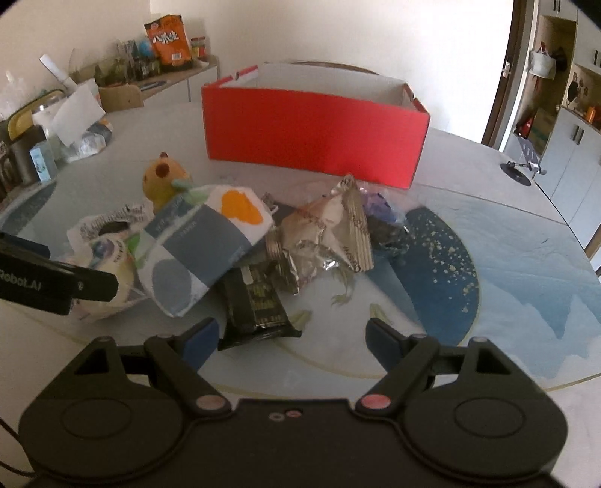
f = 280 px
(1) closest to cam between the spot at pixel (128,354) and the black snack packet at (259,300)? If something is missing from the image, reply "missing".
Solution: the spot at pixel (128,354)
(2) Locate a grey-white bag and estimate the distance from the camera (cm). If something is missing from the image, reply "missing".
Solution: (203,247), 18.7 cm
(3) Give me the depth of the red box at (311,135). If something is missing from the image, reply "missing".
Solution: 31.2 cm
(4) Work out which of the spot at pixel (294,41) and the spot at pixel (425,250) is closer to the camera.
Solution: the spot at pixel (425,250)
